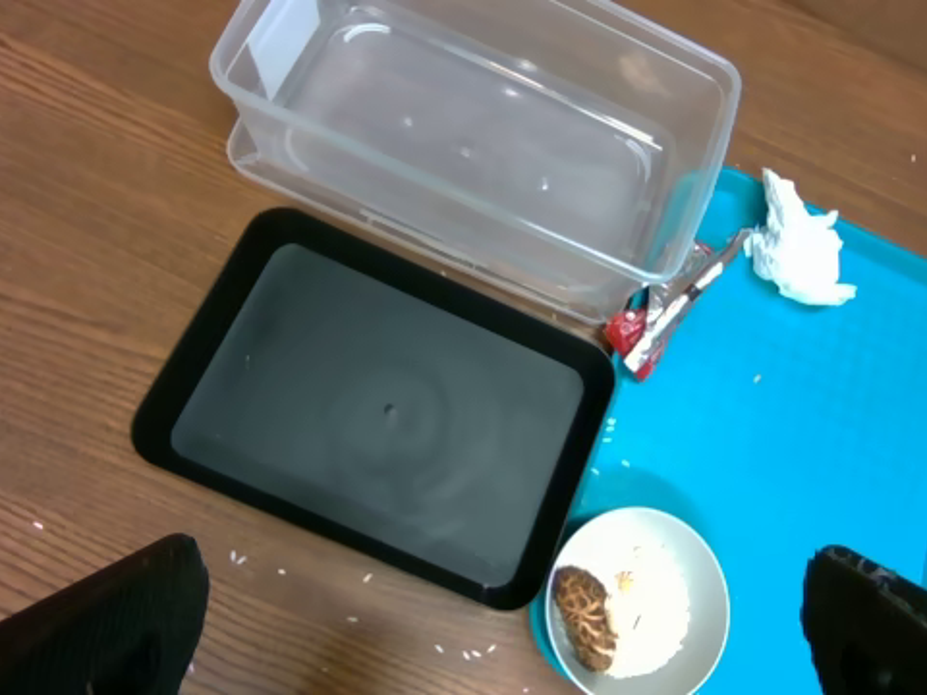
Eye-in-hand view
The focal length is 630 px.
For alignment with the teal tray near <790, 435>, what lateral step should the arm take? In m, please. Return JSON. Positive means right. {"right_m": 0.220}
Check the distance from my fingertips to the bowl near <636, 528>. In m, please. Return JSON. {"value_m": 0.364}
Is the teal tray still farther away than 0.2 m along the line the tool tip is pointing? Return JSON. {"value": true}
